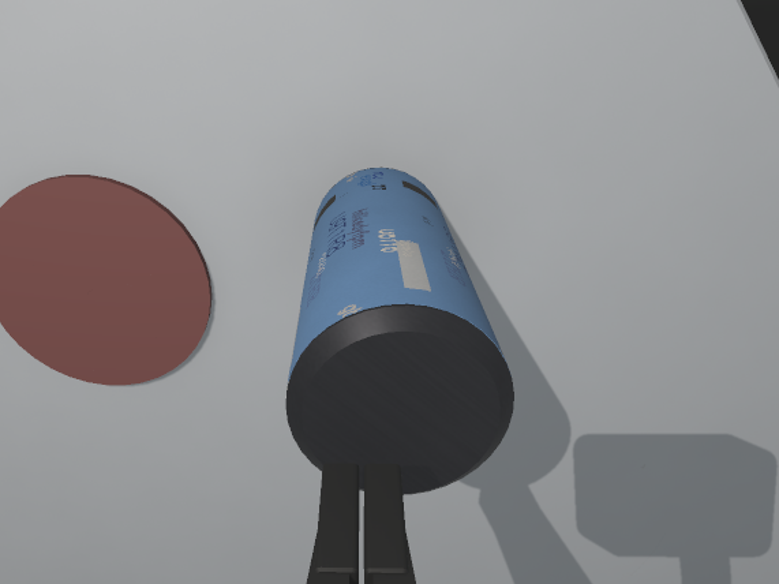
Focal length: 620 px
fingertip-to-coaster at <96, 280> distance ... 7 inches
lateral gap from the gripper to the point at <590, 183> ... 4 inches to the right
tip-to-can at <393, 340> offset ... 0 inches to the right, 1 inch up, 1 inch forward
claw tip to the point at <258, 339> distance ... 6 inches
